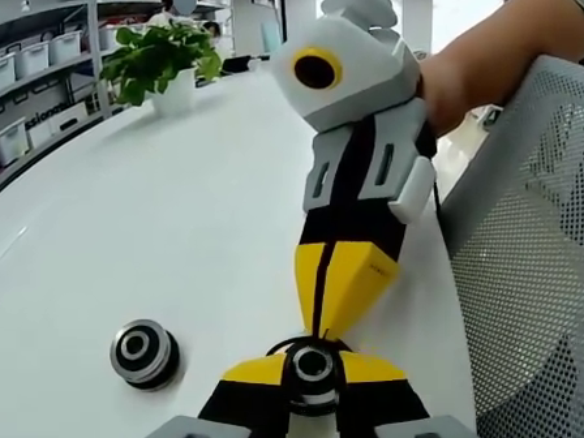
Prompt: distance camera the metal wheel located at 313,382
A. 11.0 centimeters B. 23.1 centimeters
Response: A. 11.0 centimeters

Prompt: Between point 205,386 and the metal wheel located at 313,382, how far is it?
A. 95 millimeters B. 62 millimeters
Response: B. 62 millimeters

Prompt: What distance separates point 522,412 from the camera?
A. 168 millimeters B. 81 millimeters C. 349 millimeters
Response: B. 81 millimeters

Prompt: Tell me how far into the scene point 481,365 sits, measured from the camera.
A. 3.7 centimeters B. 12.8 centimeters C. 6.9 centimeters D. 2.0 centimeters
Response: B. 12.8 centimeters

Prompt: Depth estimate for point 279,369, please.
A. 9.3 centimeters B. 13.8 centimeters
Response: A. 9.3 centimeters

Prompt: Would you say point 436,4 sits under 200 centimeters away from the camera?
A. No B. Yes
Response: A. No

